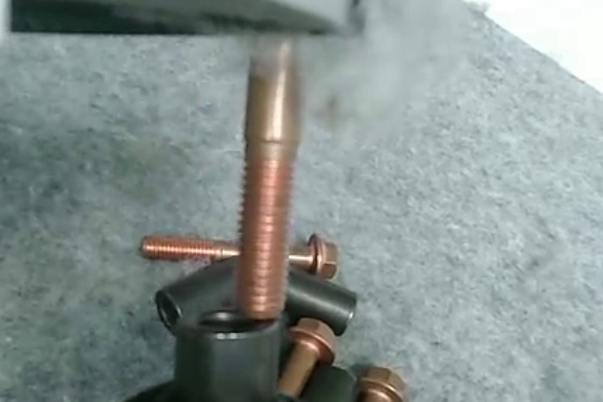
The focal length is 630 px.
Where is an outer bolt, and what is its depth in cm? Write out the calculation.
Location: (310, 335)
Edges: (302, 389), (316, 320)
Apparent size = √((316 − 302)² + (389 − 320)²) = 70 px
True size ≈ 2.5 cm
Distance from the camera = focal length × true size / apparent size = 630 × 2.5 / 70 = 22.5 cm
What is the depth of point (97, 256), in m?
0.226
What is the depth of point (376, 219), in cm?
27.7
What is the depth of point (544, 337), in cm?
25.9
